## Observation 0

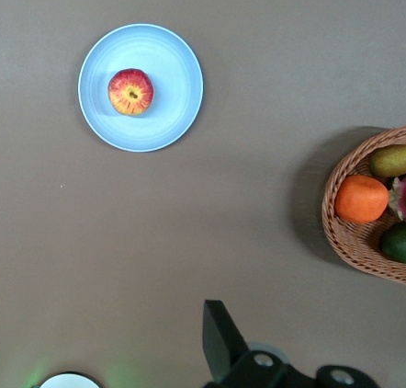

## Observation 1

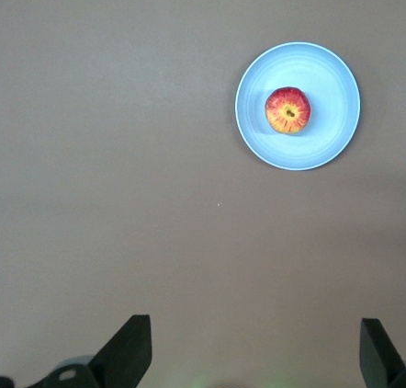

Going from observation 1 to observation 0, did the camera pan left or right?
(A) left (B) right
B
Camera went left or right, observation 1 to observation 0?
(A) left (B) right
B
